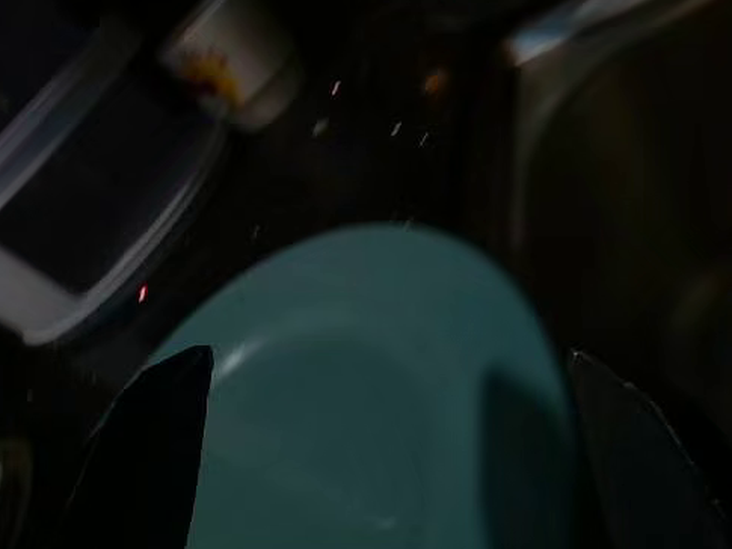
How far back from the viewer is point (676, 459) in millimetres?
77

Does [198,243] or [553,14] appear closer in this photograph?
[553,14]

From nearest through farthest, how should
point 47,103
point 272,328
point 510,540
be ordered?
1. point 510,540
2. point 272,328
3. point 47,103

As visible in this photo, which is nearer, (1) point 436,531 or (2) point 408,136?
(1) point 436,531

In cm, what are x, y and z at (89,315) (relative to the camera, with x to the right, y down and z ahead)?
(-19.2, 2.9, 41.6)

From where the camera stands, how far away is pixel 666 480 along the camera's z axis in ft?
0.254

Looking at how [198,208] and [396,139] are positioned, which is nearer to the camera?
[396,139]

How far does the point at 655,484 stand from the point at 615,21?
0.862 ft

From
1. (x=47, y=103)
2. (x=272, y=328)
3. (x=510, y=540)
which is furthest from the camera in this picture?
(x=47, y=103)

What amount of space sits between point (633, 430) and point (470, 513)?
68mm

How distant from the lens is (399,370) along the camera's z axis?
0.634 feet

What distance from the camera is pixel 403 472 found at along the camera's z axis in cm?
17.0

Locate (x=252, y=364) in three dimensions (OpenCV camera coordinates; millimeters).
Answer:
(-47, 37, 250)

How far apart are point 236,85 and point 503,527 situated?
14.06 inches

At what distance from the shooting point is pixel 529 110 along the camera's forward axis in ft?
0.947

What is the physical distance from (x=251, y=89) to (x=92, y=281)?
6.70 inches

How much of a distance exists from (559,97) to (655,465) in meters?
0.237

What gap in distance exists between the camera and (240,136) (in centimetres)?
44.9

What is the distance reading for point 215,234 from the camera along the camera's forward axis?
0.399 metres

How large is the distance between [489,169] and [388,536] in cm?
16.6

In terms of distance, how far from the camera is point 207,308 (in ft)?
0.900

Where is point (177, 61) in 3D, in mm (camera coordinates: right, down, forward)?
(-126, -142, 404)

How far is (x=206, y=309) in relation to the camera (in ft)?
0.902
